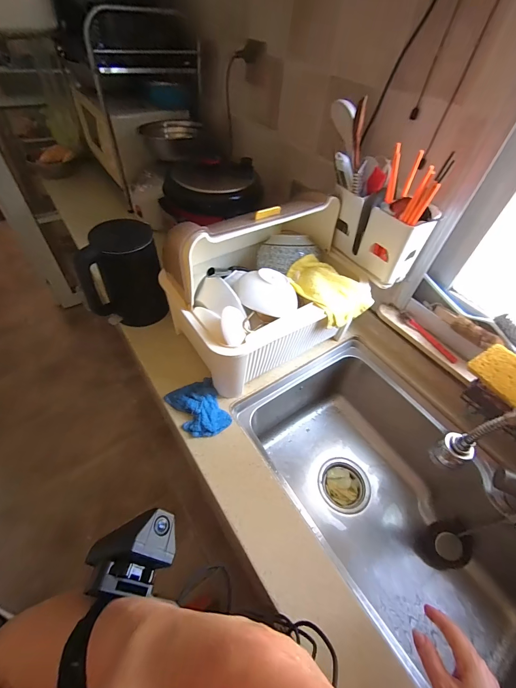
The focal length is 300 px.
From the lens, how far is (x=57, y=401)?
1456mm

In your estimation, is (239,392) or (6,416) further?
(6,416)

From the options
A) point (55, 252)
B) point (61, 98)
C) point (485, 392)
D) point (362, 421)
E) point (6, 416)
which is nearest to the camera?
point (485, 392)

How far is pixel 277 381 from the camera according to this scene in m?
0.729

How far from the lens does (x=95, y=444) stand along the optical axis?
4.501 feet

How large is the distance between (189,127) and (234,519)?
1192 mm

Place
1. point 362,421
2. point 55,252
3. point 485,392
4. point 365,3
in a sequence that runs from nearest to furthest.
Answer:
point 485,392 < point 365,3 < point 362,421 < point 55,252

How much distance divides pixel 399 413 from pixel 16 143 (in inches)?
75.38

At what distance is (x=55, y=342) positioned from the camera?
1559 millimetres

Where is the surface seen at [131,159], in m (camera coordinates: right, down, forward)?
(-0.434, -0.636, 1.023)

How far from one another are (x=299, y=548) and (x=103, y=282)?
68.1cm

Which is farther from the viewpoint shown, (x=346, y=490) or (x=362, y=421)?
(x=362, y=421)

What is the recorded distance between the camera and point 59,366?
152.9 centimetres

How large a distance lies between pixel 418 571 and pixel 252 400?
55.2cm

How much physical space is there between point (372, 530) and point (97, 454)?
3.864ft

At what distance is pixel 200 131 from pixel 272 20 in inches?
15.33

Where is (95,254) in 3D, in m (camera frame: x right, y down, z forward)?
(-0.357, -0.197, 0.654)

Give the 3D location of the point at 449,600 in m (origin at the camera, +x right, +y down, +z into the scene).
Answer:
(0.423, 0.567, 0.658)

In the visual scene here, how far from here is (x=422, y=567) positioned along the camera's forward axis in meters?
0.698

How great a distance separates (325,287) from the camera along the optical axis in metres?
0.654

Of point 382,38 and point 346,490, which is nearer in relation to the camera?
point 382,38

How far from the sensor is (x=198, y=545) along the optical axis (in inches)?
45.79

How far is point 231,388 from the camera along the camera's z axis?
661 millimetres
